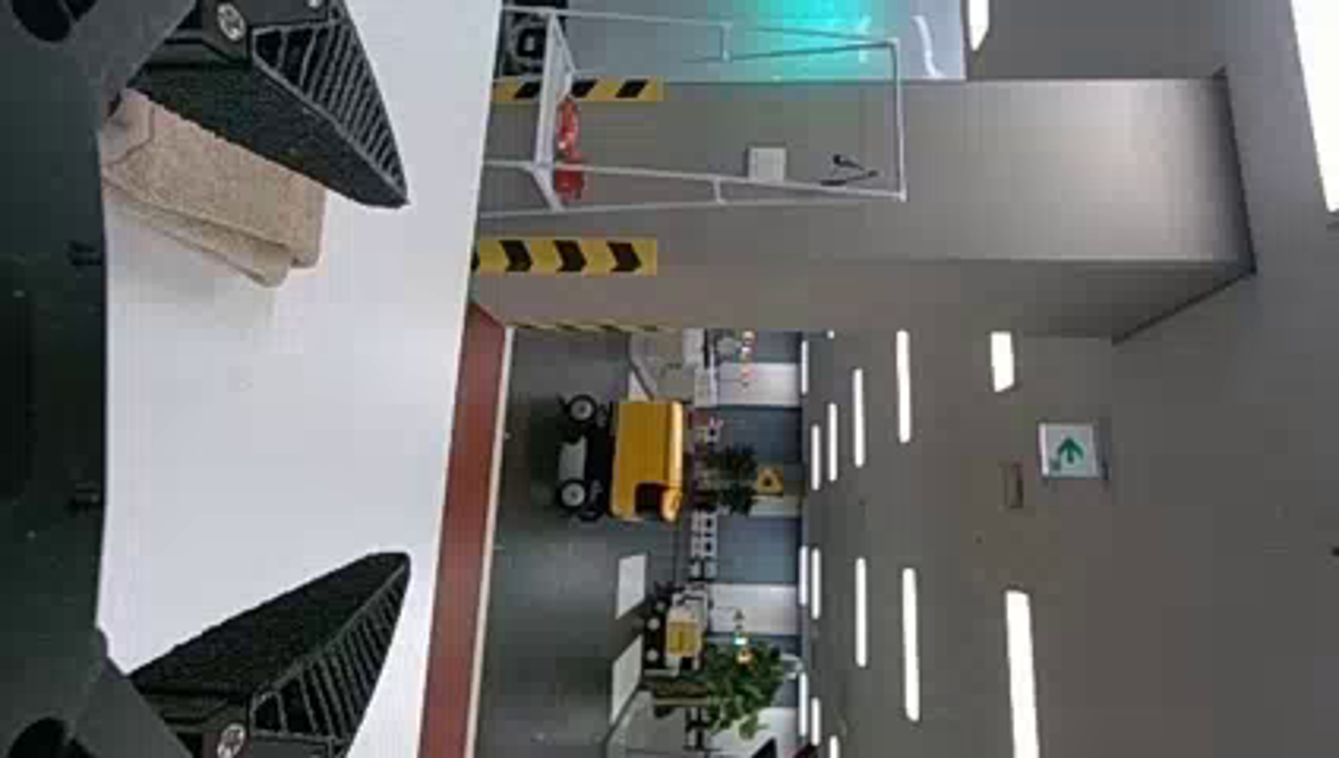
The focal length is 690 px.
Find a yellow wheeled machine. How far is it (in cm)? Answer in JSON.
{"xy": [620, 462], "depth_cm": 423.3}
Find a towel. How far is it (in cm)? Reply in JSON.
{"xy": [206, 191], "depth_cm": 33.4}
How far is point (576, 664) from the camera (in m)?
4.770
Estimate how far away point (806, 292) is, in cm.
257.6
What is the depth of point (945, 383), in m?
5.474
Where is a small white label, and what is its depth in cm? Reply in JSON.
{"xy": [1072, 462], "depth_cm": 299.3}
